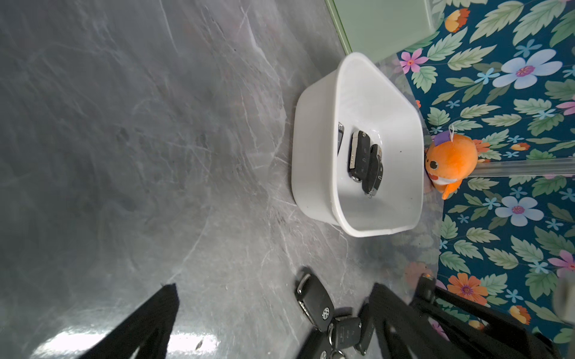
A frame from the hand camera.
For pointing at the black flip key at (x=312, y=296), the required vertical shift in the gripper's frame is down.
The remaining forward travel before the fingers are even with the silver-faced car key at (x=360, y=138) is 21.4 cm.
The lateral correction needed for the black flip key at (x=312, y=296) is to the right.
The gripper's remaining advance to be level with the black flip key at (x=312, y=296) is 7.9 cm.
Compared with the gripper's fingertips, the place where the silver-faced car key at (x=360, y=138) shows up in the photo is higher.
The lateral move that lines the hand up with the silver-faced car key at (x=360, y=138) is 11.6 cm to the right.
